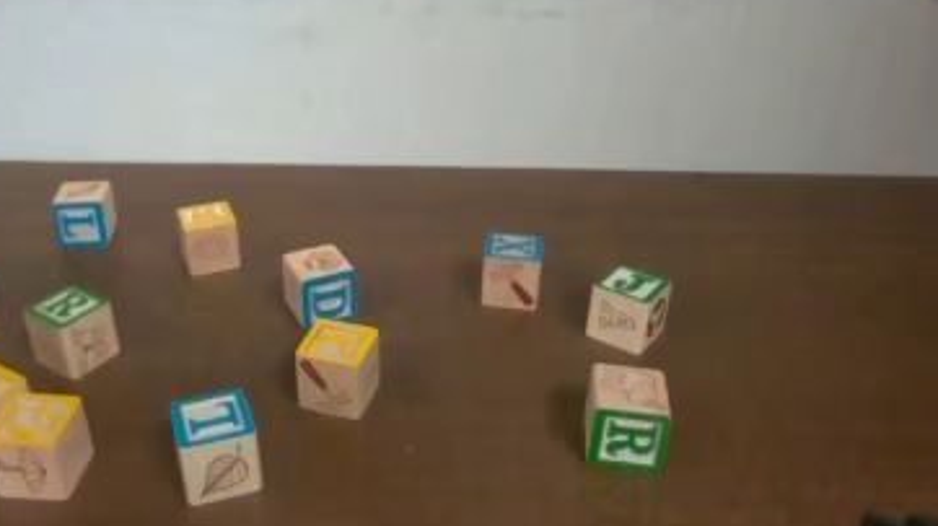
[request] Would you mind estimating how wide the cube seen at (213, 428) is?
[a] 1.1 inches
[b] 0.5 inches
[c] 0.2 inches
[d] 0.1 inches
[reply] a
[request] Check the length of the cube seen at (213, 428).
[a] 1.6 inches
[b] 0.8 inches
[reply] a
